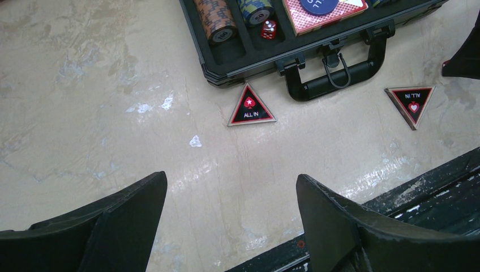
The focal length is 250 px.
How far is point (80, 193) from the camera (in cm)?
34.6
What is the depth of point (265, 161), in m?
0.34
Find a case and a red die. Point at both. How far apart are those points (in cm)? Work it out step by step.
Case: pixel (251, 56), depth: about 30.1 cm
Red die: pixel (269, 30), depth: about 30.7 cm
Offset in the image plane: about 4.1 cm
Depth offset = 30.7 - 30.1 = 0.6 cm
Straight-line distance = sqrt(offset in the image plane^2 + depth offset^2) = sqrt(4.1^2 + 0.6^2) = 4.1 cm
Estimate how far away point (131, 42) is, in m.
0.36
